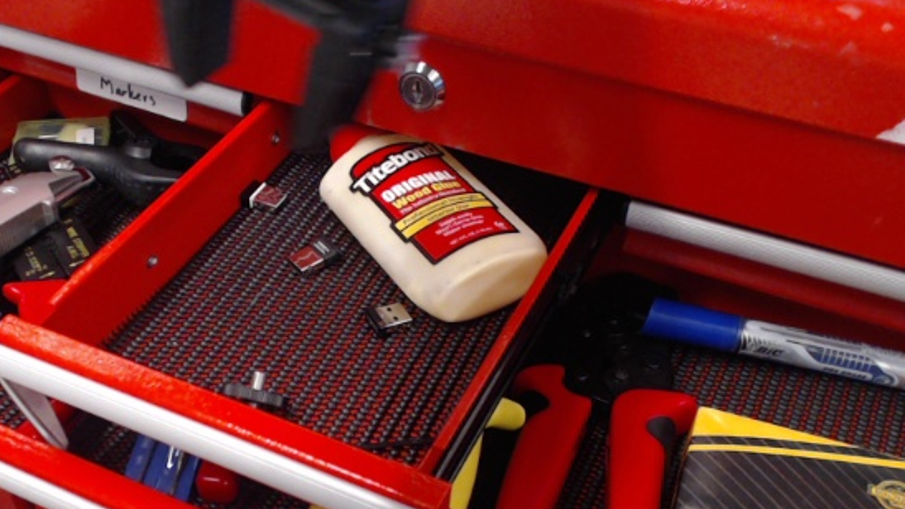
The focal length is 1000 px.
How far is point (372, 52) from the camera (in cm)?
30.2
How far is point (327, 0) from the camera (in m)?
0.305
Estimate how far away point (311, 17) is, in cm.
30.7
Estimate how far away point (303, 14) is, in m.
0.308
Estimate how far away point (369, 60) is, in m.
0.305
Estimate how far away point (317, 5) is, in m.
0.303
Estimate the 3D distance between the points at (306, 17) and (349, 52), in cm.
2.3
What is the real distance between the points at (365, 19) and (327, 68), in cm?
1.9
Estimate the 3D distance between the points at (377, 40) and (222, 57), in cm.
7.9
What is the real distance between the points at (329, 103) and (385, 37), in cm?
2.7
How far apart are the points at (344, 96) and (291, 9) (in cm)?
3.1
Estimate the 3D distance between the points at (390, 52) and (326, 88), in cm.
2.3
